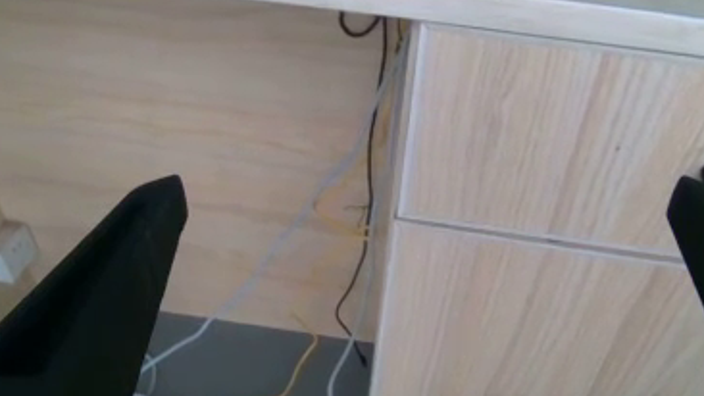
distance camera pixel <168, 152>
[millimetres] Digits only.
1015
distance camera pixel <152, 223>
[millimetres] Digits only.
119
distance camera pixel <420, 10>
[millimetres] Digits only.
285
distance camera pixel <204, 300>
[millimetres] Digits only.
1251
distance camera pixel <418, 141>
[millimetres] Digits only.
333
